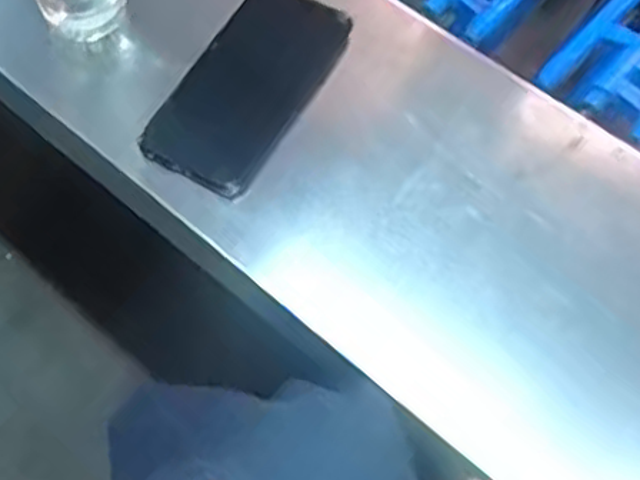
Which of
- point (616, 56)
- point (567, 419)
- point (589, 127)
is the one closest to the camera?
point (567, 419)

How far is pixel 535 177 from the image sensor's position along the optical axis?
0.575 m

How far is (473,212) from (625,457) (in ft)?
0.572

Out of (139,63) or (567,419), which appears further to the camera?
(139,63)

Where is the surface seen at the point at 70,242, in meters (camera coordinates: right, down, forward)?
(-0.421, 0.004, 1.413)

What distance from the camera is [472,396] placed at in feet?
1.560

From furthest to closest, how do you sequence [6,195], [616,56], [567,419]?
1. [6,195]
2. [616,56]
3. [567,419]

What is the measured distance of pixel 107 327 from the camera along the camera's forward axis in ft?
4.509

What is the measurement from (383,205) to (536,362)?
0.451 ft

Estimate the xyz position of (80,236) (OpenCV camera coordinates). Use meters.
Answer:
(-0.404, -0.006, 1.414)

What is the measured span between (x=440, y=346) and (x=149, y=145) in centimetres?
23.3

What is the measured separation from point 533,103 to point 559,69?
3.43 inches

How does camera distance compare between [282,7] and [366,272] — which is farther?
[282,7]

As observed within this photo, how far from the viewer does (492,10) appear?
68.4cm

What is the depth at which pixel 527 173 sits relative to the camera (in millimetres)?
576

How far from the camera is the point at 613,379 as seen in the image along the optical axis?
495 millimetres

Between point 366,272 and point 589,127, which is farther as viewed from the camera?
point 589,127

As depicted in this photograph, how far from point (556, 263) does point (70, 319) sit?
3.342ft

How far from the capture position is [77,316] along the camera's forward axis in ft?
4.528

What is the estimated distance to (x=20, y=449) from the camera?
4.060 ft

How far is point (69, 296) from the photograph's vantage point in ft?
4.577

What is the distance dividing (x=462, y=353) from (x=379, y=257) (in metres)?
0.080

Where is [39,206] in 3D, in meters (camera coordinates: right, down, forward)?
(-0.482, -0.058, 1.435)
